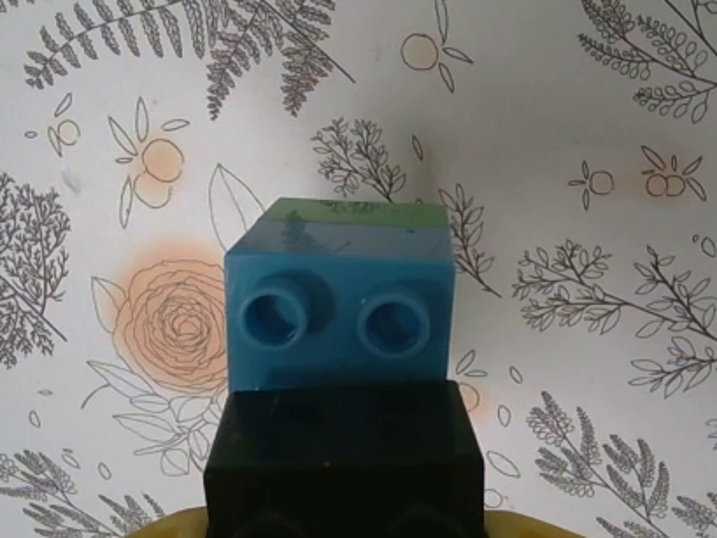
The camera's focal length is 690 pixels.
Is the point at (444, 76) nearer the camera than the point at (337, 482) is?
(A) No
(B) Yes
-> (A) No
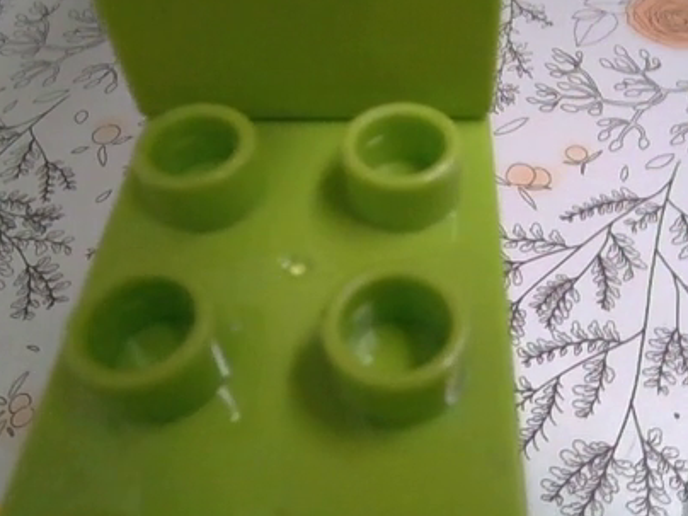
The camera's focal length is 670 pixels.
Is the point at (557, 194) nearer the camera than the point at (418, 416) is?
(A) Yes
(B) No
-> (B) No
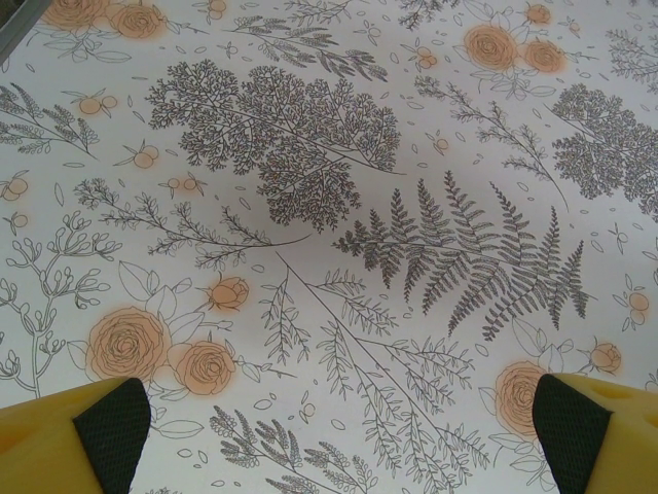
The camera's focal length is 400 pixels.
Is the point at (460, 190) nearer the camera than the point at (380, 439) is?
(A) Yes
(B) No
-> (B) No
